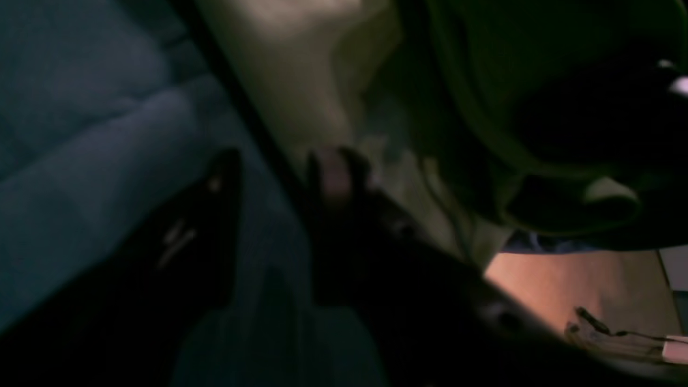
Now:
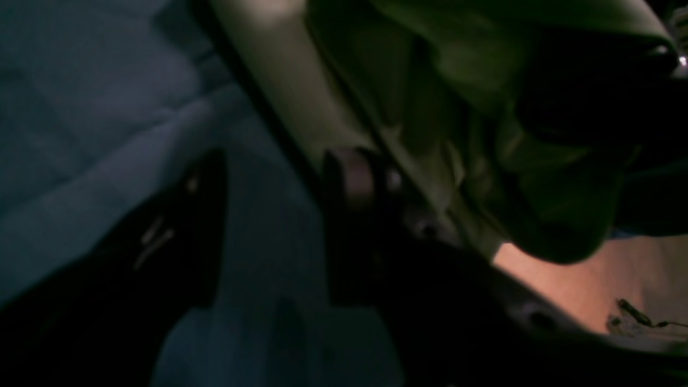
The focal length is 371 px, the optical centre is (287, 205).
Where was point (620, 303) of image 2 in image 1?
[578, 311]
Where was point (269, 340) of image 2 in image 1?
[240, 369]
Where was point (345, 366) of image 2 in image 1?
out of view
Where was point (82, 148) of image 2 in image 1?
[20, 140]
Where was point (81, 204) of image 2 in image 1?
[16, 208]
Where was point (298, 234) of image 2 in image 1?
[277, 248]
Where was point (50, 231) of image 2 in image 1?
out of view
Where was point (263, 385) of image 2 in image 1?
out of view
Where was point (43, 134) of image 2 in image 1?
out of view
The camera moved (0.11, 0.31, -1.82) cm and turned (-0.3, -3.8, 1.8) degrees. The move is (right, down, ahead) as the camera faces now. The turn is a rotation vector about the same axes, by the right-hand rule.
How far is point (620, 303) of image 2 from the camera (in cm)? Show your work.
Match in image 1: (578, 311)
Lens distortion: small
Without the rotation = (578, 311) rotated by (0.3, 3.8, -1.8) degrees = (623, 305)
Parallax in x = 623 - 620 = 3 px, too small to triangulate
Depth by eye ≈ 167.3 cm
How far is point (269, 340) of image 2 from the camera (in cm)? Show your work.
Match in image 1: (240, 369)
Lens distortion: small
Without the rotation = (240, 369) rotated by (0.3, 3.8, -1.8) degrees = (270, 367)
Parallax in y = 367 - 340 = 27 px
Pixels from centre = 367 - 205 = 162 px
Depth = (focal length * move down - pixels from centre * move ahead) / parallax = (371 * 0.31 - 162 * (-1.82)) / 27 = (115.01 - (-294.84)) / 27 = 409.85 / 27 = 15.2 cm
